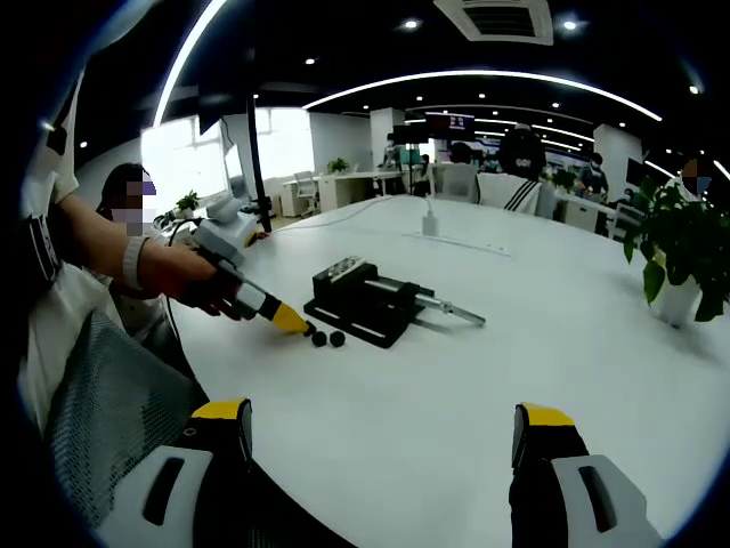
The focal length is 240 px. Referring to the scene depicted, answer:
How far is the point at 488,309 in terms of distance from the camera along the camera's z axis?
0.323 m

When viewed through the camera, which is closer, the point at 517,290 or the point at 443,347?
the point at 443,347

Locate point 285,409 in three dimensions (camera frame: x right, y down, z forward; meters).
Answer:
(-0.087, 0.117, 0.202)

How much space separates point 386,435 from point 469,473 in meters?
0.078

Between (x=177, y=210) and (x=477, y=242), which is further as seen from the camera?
(x=177, y=210)

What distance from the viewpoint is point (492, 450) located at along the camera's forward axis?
0.151 meters

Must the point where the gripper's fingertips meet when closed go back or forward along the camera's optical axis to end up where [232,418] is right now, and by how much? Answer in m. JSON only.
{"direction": "back", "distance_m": 0.045}

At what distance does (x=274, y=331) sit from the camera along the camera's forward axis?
30.8 cm

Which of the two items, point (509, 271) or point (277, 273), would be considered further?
point (277, 273)

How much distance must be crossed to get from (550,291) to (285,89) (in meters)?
4.843

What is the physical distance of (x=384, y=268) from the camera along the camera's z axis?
459 mm

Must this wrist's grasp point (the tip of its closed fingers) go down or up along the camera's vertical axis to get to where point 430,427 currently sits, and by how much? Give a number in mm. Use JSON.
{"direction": "down", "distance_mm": 58}

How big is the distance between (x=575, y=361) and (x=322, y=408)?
0.975ft

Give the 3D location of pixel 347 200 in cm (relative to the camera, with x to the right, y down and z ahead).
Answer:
(-45.6, -142.7, 371.9)

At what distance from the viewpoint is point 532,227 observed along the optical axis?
0.704 m

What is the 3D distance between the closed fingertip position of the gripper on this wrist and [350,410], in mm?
96

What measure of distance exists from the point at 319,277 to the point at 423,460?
0.268m

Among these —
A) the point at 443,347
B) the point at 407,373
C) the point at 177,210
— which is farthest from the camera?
the point at 177,210

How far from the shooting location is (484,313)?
0.318 metres

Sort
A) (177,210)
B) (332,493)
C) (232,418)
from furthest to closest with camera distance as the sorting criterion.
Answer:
(177,210), (332,493), (232,418)

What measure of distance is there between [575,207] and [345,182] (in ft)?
10.733

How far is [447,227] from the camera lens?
2.253ft

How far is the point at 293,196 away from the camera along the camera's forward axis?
3.964 meters

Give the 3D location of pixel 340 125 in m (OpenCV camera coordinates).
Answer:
(-0.806, -3.762, 4.608)

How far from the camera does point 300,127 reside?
3.975 metres

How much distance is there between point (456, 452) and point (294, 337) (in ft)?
0.762

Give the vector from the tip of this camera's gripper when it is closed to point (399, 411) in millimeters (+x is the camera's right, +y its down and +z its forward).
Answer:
(18, 50, 74)
